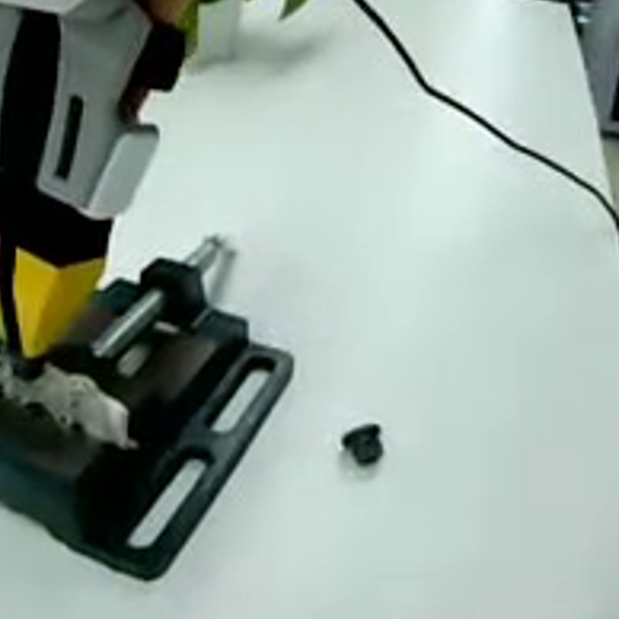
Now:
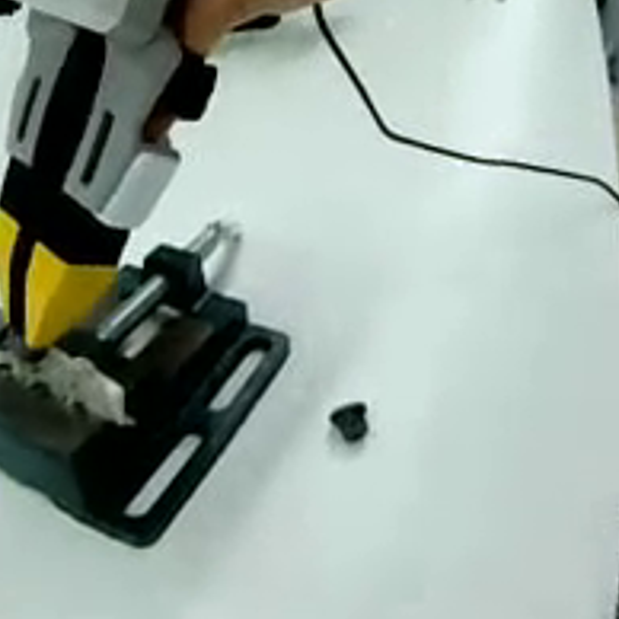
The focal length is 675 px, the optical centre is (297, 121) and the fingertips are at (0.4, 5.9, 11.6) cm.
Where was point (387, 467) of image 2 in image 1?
[397, 489]
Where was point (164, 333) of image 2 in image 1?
[162, 350]
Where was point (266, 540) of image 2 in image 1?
[273, 565]
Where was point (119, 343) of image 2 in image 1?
[117, 360]
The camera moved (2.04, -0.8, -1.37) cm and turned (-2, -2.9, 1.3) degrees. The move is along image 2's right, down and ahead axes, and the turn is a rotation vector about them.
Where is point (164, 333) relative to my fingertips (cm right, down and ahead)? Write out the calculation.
Match in image 1: (162, 350)
Lens distortion: noticeable, but triangulation still works here
Corrected for the turn = (162, 350) rotated by (2, 2.9, -1.3) degrees = (203, 325)
Shift in x = 203 - 164 = 39 px
Pixels from centre = 203 - 297 = -94 px
Depth = (focal length · move right - pixels from centre · move ahead) / shift = (675 · 2.04 - (-94) · (-1.37)) / 39 = (1377 - 128.78) / 39 = 1248.22 / 39 = 32.0 cm
Right of the camera ≈ -6.6 cm
Down from the camera ≈ 10.6 cm
Offset = (right, down, depth) - fingertips = (-6.6, 10.6, 32.0) - (0.4, 5.9, 11.6) = (-7.0, 4.7, 20.4) cm
If I closed now, would that point be between the fingertips? no
